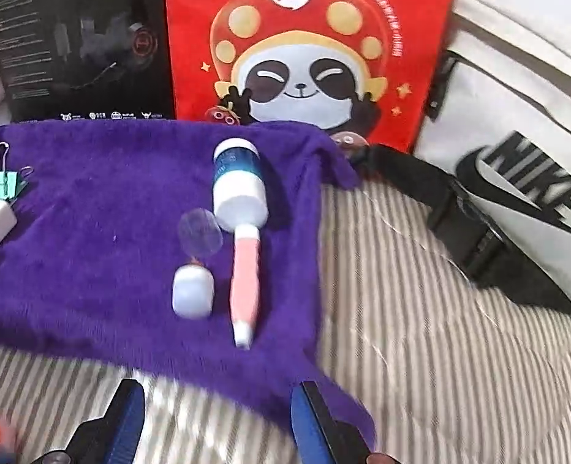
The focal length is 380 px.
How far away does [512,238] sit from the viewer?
0.927 feet

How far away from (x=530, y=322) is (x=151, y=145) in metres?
0.349

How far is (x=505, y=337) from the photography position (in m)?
0.232

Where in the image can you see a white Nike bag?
(567, 172)

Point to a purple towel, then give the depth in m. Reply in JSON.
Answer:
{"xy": [101, 258], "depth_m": 0.235}

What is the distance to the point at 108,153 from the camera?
1.039 ft

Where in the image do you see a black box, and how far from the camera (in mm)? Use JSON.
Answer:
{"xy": [83, 37], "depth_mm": 295}

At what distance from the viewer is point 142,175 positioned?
303 millimetres

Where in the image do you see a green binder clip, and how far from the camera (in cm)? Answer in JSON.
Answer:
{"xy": [4, 182], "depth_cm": 26.7}

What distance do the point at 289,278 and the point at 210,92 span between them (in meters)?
0.194

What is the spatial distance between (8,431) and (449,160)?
37.9 cm

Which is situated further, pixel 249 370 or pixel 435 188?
pixel 435 188

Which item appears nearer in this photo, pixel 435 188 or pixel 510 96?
pixel 510 96

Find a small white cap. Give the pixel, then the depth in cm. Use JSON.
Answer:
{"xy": [193, 291], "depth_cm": 19.9}

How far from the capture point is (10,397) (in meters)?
0.157

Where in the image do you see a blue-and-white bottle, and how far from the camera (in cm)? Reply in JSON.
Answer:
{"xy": [239, 184], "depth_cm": 24.8}

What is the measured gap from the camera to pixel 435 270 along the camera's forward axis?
0.270 metres

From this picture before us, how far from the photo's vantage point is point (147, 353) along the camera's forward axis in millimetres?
165

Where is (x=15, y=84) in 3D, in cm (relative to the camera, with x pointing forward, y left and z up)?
(32.1, 28.8, 18.3)

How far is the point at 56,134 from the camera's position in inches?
12.30

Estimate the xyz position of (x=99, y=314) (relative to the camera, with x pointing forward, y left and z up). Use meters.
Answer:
(0.202, 0.111, -0.048)

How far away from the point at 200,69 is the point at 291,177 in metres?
0.127

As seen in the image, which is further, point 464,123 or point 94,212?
point 464,123
